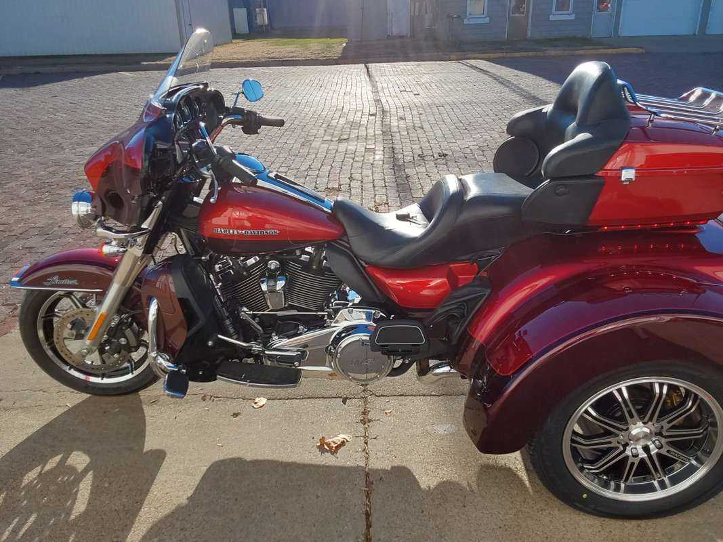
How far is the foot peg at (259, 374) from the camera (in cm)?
201.3
